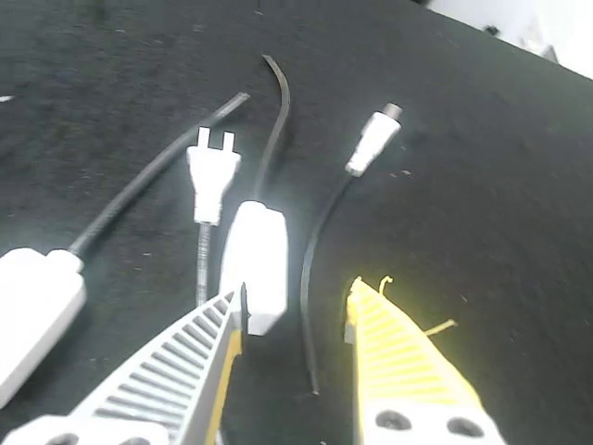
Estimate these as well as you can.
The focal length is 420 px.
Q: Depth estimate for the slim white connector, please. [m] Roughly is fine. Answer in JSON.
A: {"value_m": 0.26}
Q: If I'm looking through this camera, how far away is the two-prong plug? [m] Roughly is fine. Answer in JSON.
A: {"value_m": 0.21}
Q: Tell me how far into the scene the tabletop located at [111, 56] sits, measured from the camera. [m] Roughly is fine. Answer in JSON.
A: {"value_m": 0.24}
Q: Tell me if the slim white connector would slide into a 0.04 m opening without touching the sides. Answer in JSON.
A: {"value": true}
